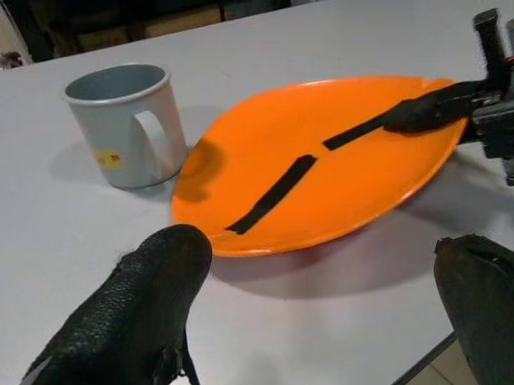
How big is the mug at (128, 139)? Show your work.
Physical size ~ 10.7 cm
Opposite edges: (112, 67), (139, 186)
Size in pixels = sqrt((139 - 112)**2 + (186 - 67)**2) = 122 px
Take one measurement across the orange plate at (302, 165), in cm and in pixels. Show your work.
Physical size ~ 21.4 cm
Opposite edges: (174, 192), (461, 132)
Size in pixels = sqrt((461 - 174)**2 + (192 - 132)**2) = 293 px
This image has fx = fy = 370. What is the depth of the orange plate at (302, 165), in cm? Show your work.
Distance from the camera = focal length * physical size / size in pixels = 370 * 21.4 / 293 = 27.0 cm
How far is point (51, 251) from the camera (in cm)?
25.8
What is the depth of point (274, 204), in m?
0.270
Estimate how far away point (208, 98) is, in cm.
43.8
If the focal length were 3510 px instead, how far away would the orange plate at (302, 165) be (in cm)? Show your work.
Distance from the camera = focal length * physical size / size in pixels = 3510 * 21.4 / 293 = 256.4 cm
